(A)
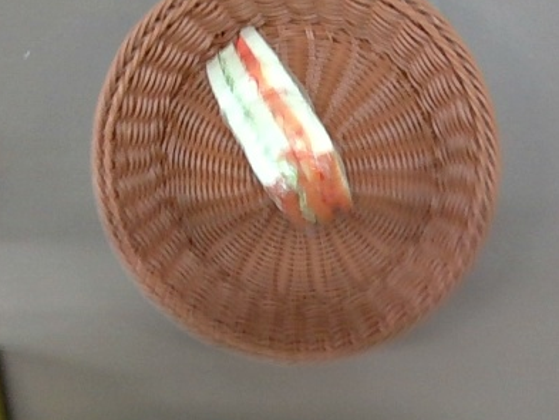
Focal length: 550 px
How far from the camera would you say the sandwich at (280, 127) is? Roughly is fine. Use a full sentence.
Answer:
The sandwich at (280, 127) has a depth from the camera of 36 cm.
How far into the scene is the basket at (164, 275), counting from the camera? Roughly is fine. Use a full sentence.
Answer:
The basket at (164, 275) is at a depth of 44 cm.
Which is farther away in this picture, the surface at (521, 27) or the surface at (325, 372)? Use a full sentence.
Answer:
In terms of distance to the camera, between the surface at (521, 27) and the surface at (325, 372) the larger belongs to the surface at (325, 372).
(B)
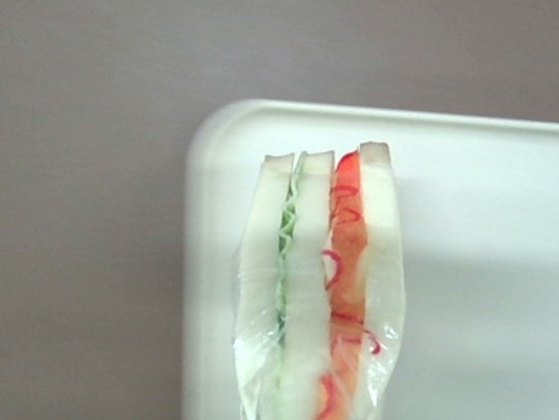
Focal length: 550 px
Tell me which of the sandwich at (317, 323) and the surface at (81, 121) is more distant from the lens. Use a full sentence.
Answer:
Seen from the camera, of the sandwich at (317, 323) and the surface at (81, 121) the further one is the surface at (81, 121).
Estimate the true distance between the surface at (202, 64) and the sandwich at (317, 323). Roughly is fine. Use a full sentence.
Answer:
distance from the surface at (202, 64) to the sandwich at (317, 323) is roughly 18 cm
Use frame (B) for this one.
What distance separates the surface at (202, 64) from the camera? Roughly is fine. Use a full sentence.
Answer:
The depth at the surface at (202, 64) is 28 cm.
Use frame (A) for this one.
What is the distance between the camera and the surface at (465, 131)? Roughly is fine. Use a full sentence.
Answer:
The z-distance from the camera to the surface at (465, 131) is 40 cm.
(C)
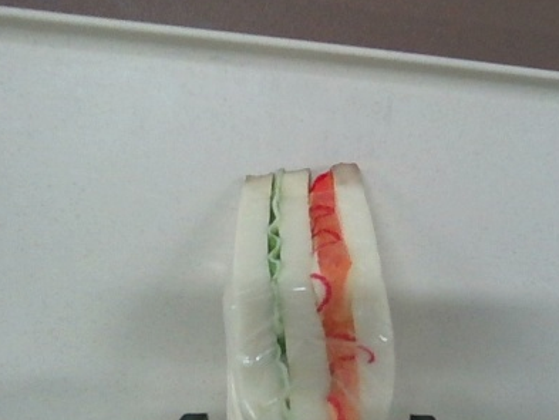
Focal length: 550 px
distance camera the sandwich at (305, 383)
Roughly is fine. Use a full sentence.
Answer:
Looking through the camera, the sandwich at (305, 383) is about 15 cm away.
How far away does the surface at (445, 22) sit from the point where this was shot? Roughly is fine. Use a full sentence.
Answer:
Seen from the camera, the surface at (445, 22) lies at a depth of 23 cm.
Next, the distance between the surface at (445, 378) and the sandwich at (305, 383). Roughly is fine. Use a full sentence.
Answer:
Measured point to point, the surface at (445, 378) and the sandwich at (305, 383) are 11 cm apart.
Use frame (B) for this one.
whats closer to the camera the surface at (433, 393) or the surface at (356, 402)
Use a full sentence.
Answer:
Between the surface at (433, 393) and the surface at (356, 402), the lens is nearest to the surface at (356, 402).
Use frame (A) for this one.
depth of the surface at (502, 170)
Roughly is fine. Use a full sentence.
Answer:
Measured from the camera, the surface at (502, 170) is 44 cm away.
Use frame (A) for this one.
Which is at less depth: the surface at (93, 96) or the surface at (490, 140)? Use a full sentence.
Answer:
Looking at the surface at (93, 96) and the surface at (490, 140), what sits nearer the lens is the surface at (490, 140).
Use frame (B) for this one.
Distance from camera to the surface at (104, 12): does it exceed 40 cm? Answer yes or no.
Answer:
No.
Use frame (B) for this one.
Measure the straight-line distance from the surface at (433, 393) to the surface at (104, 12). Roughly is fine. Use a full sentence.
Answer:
The straight-line distance between the surface at (433, 393) and the surface at (104, 12) is 25 cm.
